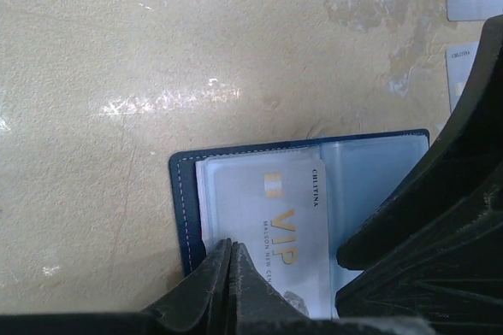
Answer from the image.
What is the Euclidean distance from the gripper fingertips to the silvery credit card seen at (x=469, y=2) in cm? Reply in plain English.
The gap is 21.9 cm.

Looking at this frame, how far are the fingertips from the silvery VIP card seen at (x=461, y=55) in cm? Reply in plain English.
Something like 19.7 cm.

